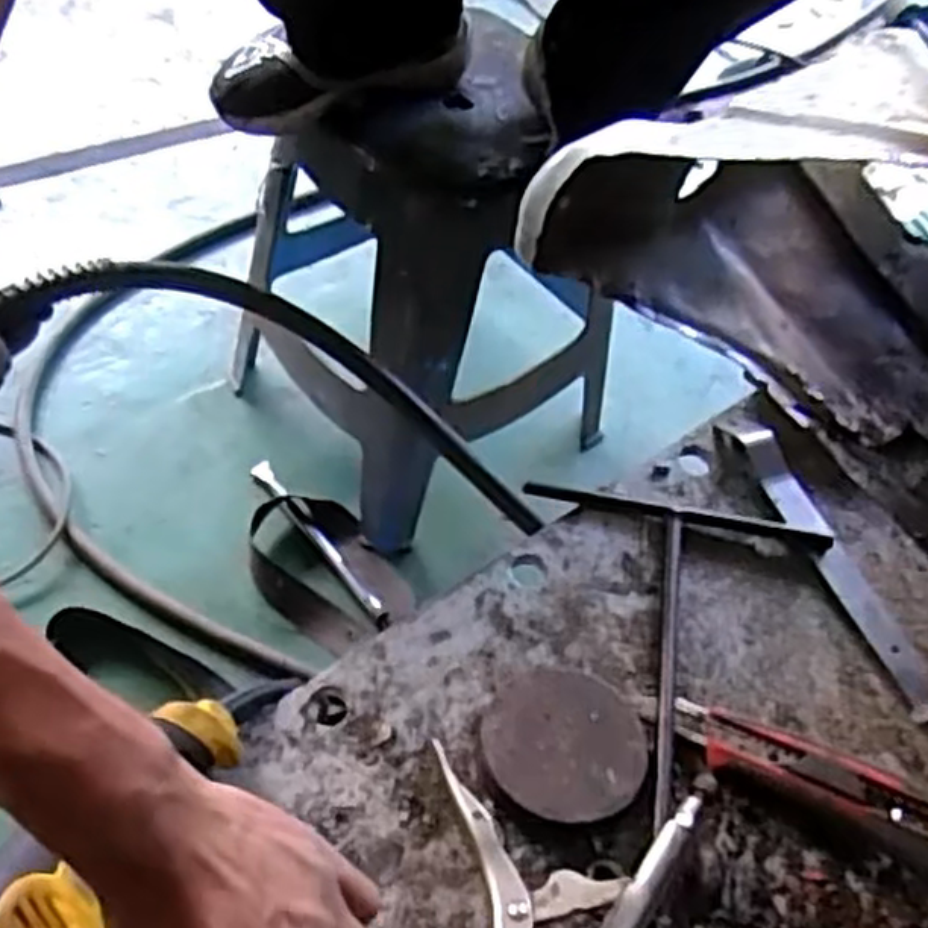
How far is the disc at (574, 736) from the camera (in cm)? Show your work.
Endpoints: (480, 746), (649, 746)
Physical span ≈ 8.8 cm
Apparent span = 649 - 480 = 169 px
Focal length ≈ 1030 px
Distance = focal length × physical span / apparent span = 1030 × 8.8 / 169 = 53.6 cm
